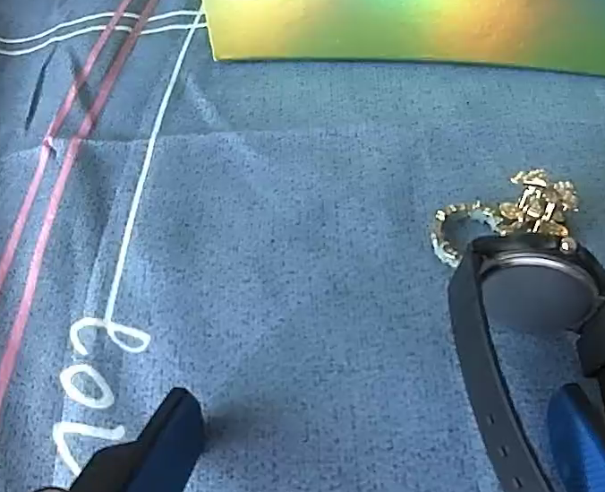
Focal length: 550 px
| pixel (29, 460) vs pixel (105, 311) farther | pixel (105, 311) |
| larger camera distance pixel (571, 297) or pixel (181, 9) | pixel (181, 9) |
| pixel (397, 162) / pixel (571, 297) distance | 0.077 m |
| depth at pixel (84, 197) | 0.176 m |
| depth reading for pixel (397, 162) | 0.170 m |
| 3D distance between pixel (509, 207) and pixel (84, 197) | 0.135 m |
